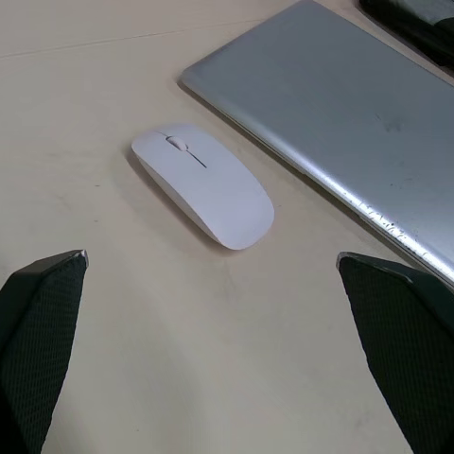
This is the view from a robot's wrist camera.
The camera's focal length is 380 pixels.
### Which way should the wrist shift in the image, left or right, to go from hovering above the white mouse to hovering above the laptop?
Right

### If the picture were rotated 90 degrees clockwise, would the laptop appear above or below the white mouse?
Below

